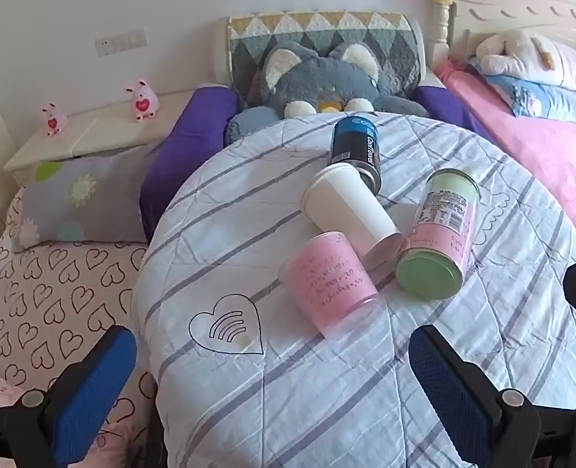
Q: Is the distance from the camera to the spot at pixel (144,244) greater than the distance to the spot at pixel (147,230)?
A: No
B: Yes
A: B
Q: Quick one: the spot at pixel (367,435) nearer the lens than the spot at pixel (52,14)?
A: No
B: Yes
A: B
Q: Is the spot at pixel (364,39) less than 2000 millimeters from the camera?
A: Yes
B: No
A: A
